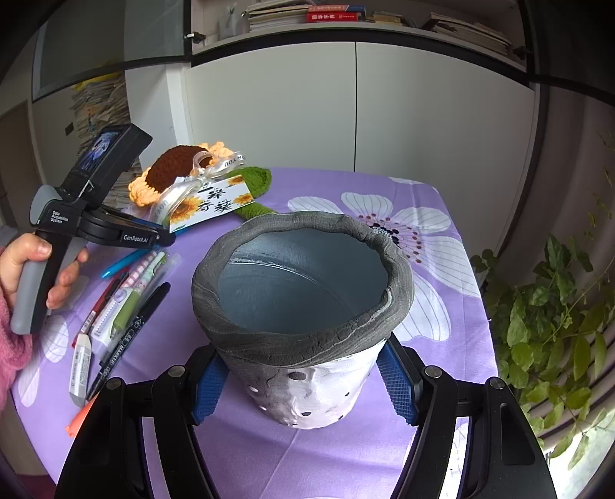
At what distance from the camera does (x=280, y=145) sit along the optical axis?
61.2 centimetres

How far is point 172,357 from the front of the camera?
147 millimetres

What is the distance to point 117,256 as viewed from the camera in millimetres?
245

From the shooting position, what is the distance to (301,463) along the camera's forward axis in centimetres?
9.5

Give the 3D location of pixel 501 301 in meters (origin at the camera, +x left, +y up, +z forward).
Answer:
(-0.411, -0.081, 0.367)

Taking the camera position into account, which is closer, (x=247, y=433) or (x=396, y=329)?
(x=247, y=433)

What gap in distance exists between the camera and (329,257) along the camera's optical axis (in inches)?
4.16

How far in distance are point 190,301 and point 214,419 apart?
10.7 centimetres

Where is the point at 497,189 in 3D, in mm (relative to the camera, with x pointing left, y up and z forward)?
(-560, 215, 500)

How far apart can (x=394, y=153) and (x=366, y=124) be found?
106 millimetres

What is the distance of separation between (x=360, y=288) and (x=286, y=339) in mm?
52

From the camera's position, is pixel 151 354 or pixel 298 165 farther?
pixel 298 165

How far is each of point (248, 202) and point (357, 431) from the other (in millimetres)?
248

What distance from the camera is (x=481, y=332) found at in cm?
14.8

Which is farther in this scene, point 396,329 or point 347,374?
point 396,329

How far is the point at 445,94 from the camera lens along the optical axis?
397mm

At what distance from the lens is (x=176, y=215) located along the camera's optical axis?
262 millimetres

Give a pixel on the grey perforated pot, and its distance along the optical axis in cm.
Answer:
[304,307], 12.7 cm
